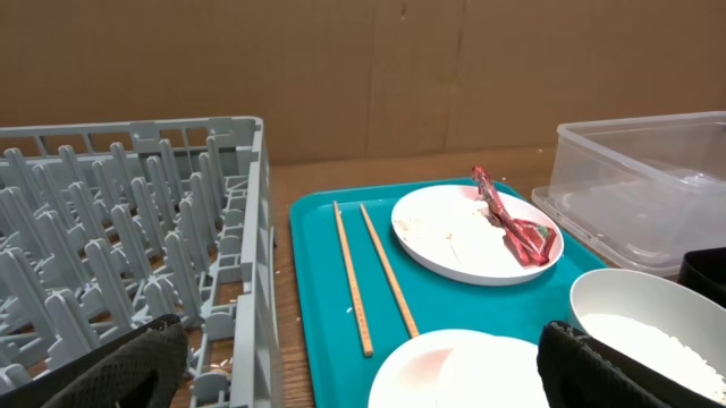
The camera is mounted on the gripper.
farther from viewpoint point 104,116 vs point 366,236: Point 104,116
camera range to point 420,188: 509 mm
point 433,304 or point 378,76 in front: Point 433,304
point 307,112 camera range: 577 mm
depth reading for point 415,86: 595 mm
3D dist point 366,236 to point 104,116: 415 mm
